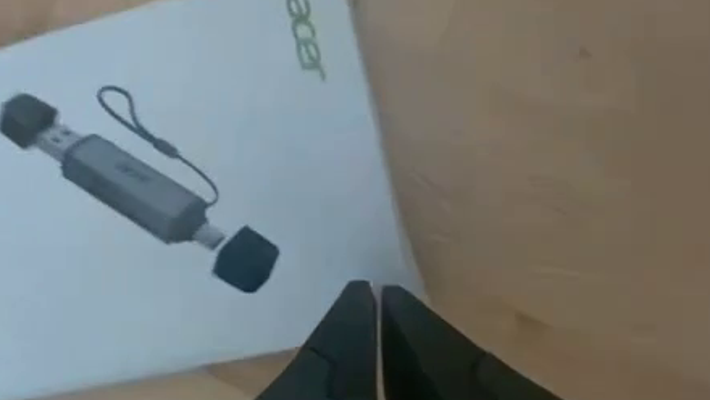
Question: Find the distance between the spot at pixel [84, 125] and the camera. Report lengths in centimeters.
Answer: 11.9 centimetres

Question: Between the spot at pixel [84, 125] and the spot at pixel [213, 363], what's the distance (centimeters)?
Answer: 6.3 centimetres

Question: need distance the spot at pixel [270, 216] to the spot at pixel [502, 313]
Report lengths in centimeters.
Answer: 5.6 centimetres

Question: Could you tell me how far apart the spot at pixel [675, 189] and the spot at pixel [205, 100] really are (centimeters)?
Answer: 10.3 centimetres

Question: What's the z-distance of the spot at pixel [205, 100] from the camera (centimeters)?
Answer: 11.7 centimetres

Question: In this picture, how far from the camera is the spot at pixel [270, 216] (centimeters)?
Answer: 11.4 centimetres

